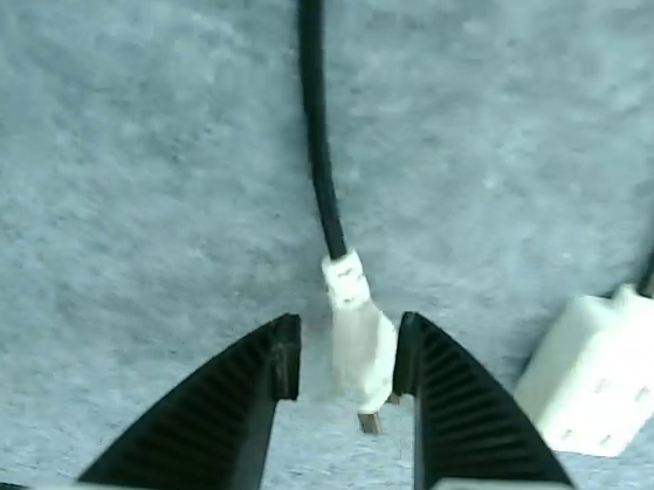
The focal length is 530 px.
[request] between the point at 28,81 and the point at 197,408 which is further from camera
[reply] The point at 28,81, it's more distant.
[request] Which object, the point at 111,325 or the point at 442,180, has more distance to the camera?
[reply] Farther: the point at 111,325
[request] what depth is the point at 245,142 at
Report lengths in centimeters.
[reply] Estimated at 12.3 centimetres.
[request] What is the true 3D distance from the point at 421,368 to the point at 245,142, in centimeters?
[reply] Somewhere around 6.4 centimetres.
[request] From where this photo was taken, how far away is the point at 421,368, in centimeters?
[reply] Close to 10.8 centimetres.
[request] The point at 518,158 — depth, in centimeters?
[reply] Approximately 12.2 centimetres.
